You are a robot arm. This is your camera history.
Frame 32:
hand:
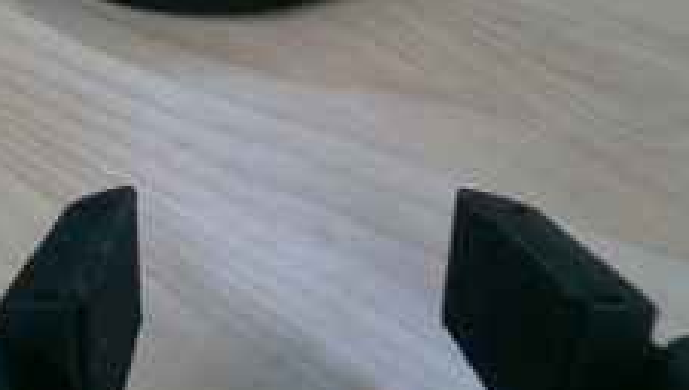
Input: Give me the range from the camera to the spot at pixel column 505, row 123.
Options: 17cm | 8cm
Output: 17cm
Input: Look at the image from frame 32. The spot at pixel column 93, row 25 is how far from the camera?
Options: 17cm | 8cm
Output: 17cm
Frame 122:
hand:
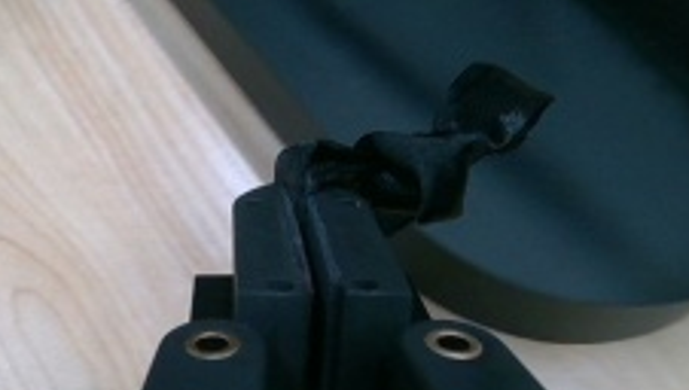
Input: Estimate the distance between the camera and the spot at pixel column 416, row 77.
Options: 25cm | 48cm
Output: 25cm
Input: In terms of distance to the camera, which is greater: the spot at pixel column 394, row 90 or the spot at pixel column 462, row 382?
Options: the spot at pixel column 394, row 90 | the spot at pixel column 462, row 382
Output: the spot at pixel column 394, row 90
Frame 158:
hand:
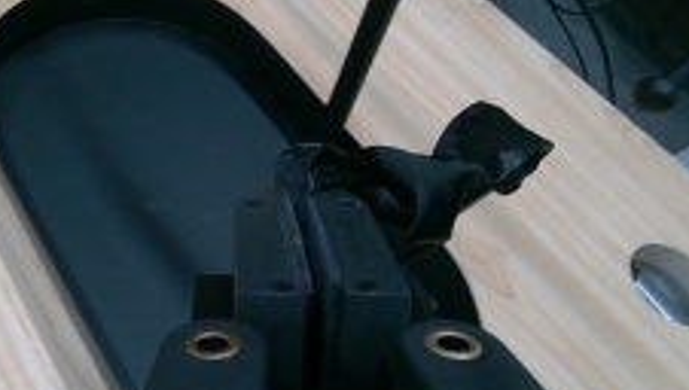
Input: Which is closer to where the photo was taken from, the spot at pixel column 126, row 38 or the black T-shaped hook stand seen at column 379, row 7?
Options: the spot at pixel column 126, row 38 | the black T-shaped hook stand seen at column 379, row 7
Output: the black T-shaped hook stand seen at column 379, row 7
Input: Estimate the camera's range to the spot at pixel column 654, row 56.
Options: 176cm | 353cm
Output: 176cm
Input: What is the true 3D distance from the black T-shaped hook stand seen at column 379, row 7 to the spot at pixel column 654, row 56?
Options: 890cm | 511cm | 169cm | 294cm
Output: 169cm
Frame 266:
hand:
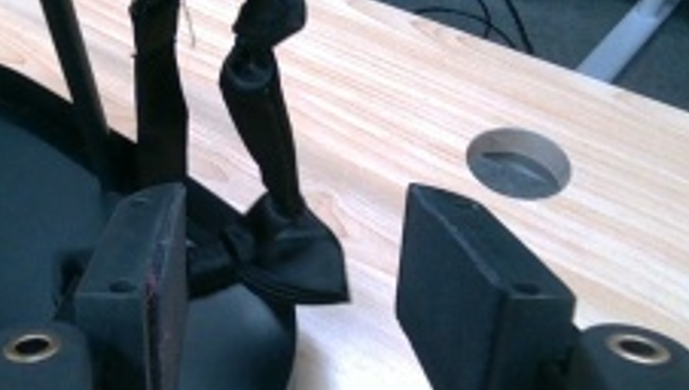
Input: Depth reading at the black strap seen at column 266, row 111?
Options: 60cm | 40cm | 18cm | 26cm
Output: 18cm
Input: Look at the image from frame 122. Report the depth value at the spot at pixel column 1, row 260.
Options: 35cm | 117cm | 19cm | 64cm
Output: 19cm
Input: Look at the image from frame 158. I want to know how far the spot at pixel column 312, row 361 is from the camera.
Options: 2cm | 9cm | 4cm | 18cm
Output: 9cm
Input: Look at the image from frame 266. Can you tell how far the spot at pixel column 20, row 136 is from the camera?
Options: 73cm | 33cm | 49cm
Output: 33cm
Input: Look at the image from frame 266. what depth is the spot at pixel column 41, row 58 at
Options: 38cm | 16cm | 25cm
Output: 38cm
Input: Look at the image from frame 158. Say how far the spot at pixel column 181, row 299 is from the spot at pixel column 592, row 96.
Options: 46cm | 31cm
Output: 31cm
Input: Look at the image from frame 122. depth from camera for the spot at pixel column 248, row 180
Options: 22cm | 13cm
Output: 22cm
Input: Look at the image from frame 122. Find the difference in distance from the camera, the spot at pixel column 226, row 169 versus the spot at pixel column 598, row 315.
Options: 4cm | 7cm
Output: 4cm
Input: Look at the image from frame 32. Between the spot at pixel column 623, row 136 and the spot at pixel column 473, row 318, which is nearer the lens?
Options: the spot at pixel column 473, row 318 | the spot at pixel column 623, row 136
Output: the spot at pixel column 473, row 318
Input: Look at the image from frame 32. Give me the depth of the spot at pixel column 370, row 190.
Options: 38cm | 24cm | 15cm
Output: 15cm
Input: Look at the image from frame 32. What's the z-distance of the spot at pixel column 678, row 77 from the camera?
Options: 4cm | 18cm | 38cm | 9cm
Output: 18cm
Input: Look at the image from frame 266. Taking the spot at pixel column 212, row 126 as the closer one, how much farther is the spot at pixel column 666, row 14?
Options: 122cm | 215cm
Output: 122cm
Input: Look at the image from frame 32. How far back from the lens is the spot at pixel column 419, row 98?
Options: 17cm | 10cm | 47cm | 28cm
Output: 17cm
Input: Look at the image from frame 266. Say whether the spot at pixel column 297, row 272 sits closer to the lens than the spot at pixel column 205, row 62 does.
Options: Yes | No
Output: Yes
